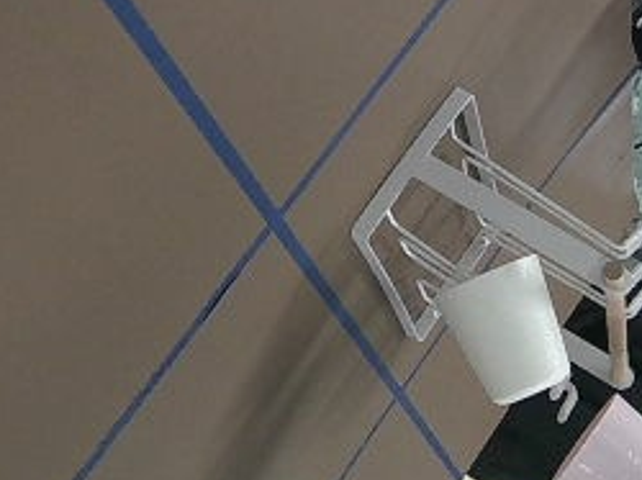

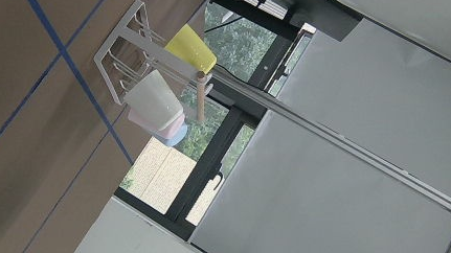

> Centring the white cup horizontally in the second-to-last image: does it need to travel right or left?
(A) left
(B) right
(A) left
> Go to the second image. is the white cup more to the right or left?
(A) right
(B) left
(B) left
